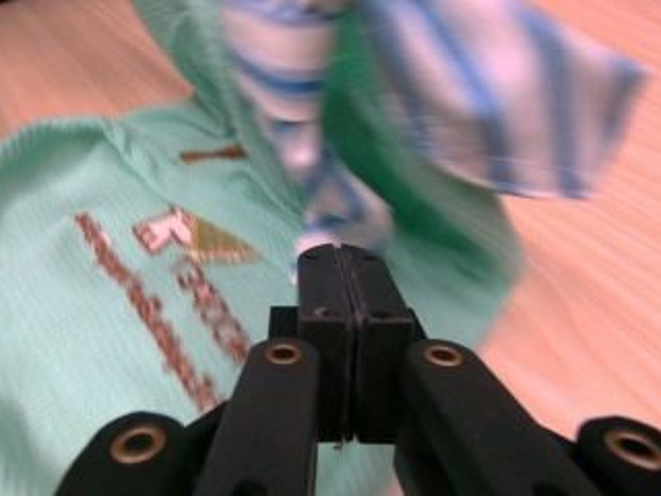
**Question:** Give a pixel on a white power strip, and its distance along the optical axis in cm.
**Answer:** not in this picture

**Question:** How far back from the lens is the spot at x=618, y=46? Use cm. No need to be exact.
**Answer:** 26 cm

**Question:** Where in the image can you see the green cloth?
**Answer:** x=60, y=311

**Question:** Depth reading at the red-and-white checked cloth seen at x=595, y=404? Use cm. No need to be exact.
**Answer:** not in frame

